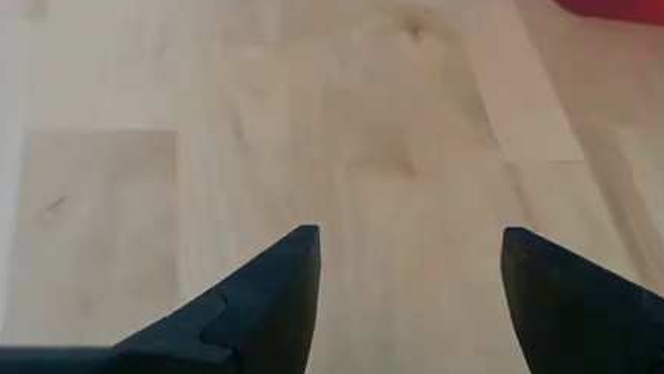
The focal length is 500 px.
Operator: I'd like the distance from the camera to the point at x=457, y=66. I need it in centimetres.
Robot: 24.5 centimetres.
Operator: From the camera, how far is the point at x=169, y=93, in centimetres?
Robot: 19.8 centimetres.
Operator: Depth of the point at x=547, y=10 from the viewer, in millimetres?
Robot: 289 millimetres.
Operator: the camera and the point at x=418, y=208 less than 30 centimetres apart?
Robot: Yes.
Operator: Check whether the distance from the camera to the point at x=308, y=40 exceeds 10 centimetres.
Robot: Yes.
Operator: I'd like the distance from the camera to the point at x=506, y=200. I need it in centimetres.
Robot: 21.2 centimetres.
